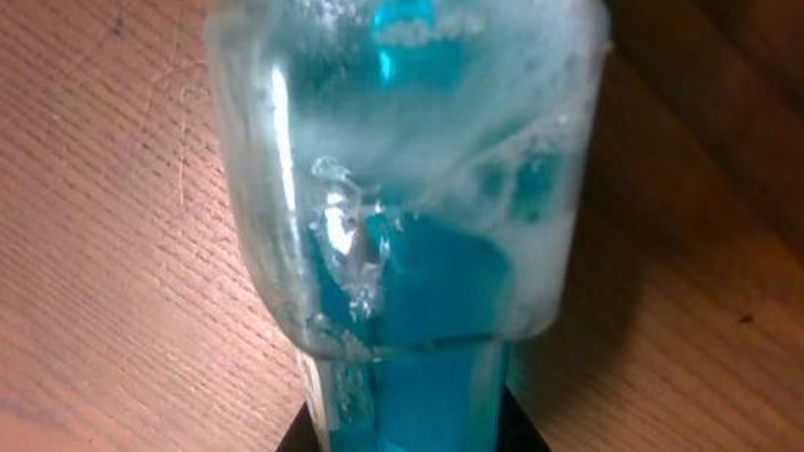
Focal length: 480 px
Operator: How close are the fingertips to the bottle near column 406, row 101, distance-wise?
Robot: 65 millimeters
